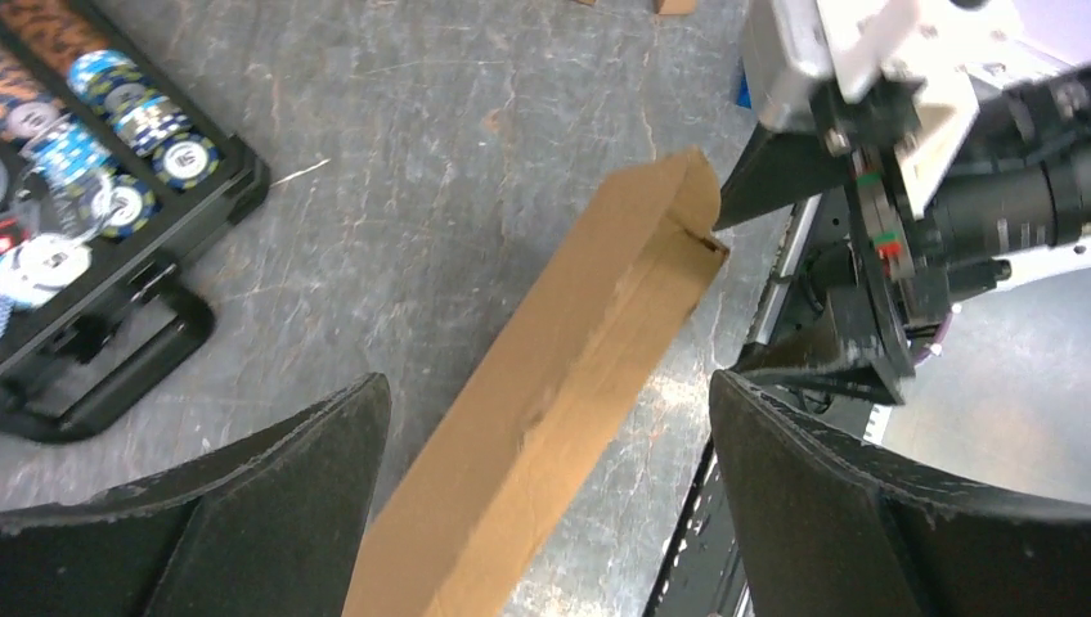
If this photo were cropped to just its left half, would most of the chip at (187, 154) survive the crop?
yes
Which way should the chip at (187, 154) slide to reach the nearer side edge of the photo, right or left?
left
